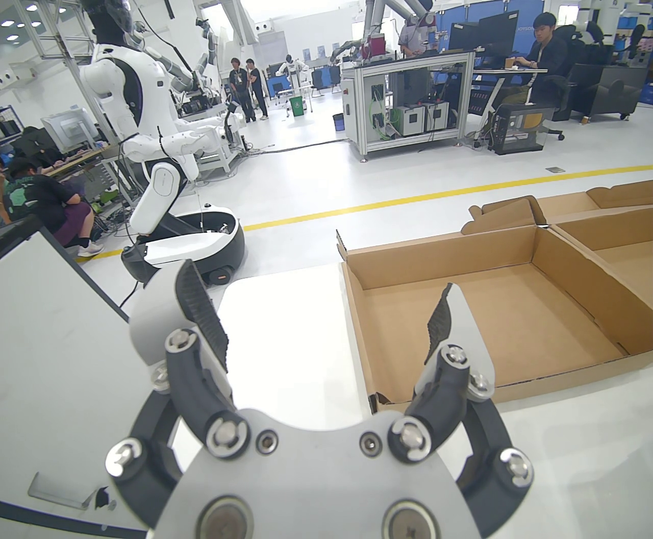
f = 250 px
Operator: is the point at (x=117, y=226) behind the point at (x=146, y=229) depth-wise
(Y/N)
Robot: Y
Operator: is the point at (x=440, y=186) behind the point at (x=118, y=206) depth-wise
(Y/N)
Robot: N
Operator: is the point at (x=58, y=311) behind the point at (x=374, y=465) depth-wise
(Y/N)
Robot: Y
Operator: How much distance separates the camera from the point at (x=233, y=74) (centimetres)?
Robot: 484 centimeters
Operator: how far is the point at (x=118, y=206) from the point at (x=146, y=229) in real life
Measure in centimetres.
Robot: 250 centimeters
